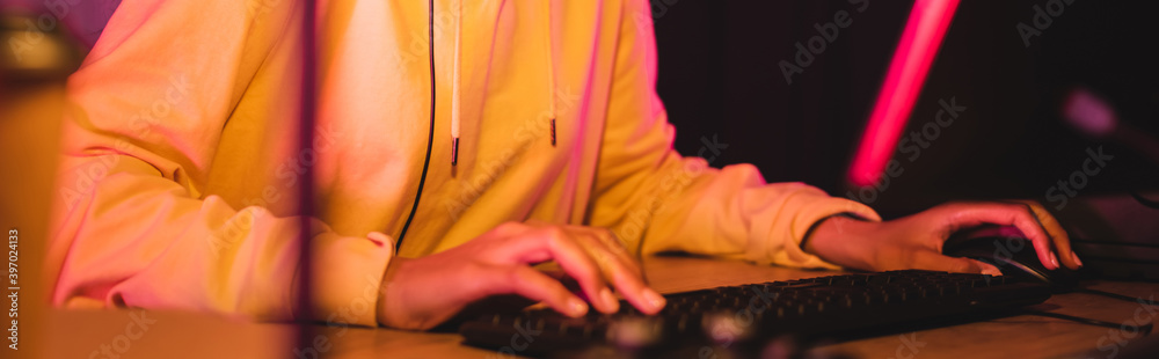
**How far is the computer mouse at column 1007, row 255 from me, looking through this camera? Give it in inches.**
27.2

